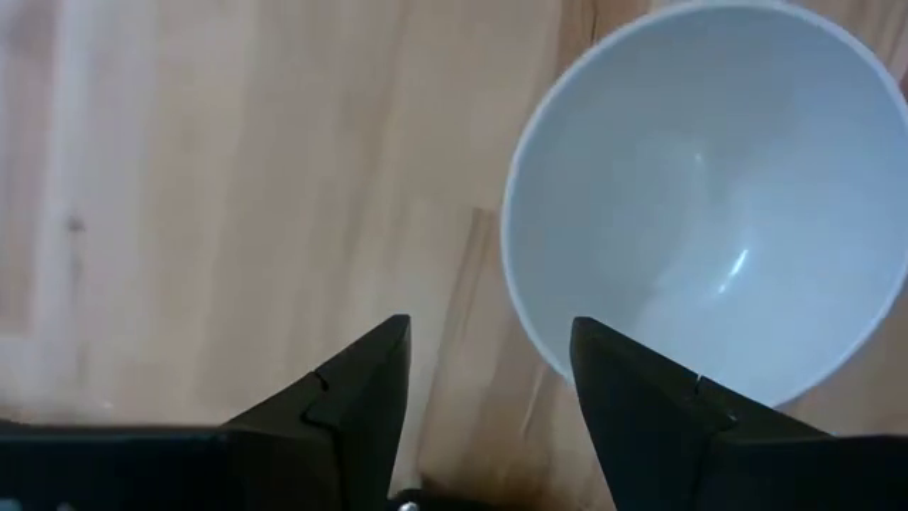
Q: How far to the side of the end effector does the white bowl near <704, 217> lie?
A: Right 10.4 centimetres
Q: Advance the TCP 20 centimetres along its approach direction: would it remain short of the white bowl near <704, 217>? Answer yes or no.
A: No
